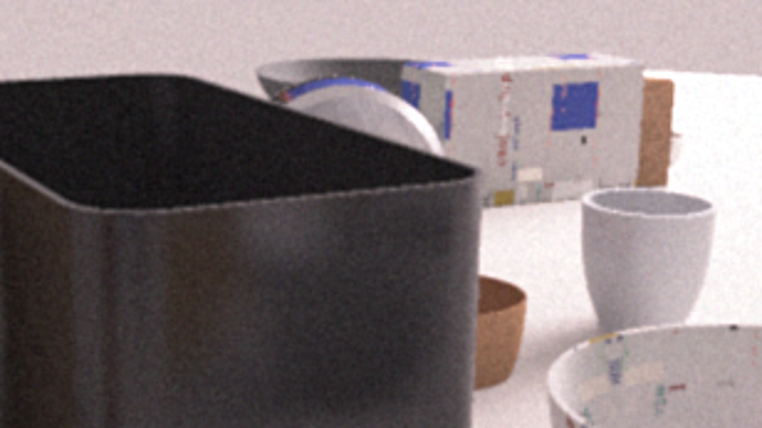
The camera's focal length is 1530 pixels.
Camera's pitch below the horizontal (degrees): 13°
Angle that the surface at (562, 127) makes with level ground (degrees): 90°
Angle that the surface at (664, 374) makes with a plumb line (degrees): 14°
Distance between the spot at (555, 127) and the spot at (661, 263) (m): 0.24 m
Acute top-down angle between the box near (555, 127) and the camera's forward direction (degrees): 61°
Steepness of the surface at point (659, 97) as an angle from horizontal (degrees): 90°
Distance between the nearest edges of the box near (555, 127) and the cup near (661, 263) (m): 0.17 m
